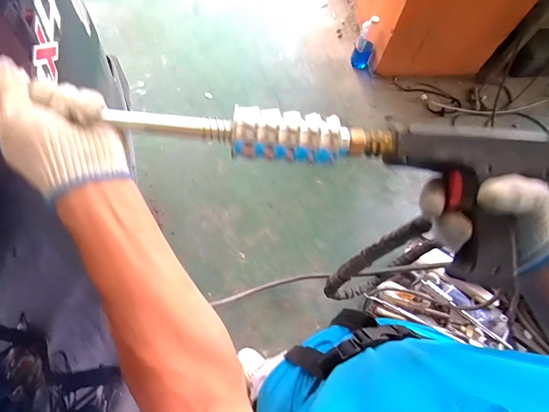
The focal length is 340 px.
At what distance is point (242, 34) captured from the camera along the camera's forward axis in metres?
2.137

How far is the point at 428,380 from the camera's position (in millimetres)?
321

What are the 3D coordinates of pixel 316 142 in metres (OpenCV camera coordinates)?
(0.037, -0.057, 0.310)

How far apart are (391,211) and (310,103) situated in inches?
31.72

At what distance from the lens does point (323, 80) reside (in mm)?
1998

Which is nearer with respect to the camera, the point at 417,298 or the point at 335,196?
the point at 417,298

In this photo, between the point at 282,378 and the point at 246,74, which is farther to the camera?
the point at 246,74

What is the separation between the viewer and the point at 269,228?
62.94 inches

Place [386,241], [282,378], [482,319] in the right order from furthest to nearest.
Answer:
[482,319] > [386,241] > [282,378]

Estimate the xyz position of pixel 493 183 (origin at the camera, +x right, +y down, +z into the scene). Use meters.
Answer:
(0.193, -0.019, 0.312)

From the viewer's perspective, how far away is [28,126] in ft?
0.830

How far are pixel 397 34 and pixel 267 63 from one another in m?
0.724

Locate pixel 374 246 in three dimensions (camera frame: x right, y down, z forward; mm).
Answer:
(206, 84, 719)

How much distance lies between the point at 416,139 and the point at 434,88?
6.341ft

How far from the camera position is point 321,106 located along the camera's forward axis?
193.0 cm

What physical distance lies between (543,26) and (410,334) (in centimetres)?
172.4

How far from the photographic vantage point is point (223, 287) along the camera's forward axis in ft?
4.804

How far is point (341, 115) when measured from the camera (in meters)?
1.982

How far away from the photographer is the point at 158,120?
0.312 m

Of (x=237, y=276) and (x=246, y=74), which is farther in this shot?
(x=246, y=74)

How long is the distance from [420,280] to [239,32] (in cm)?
176.3

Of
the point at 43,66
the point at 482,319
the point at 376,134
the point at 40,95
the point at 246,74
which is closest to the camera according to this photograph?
the point at 40,95

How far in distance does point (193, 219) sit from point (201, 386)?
131.0cm
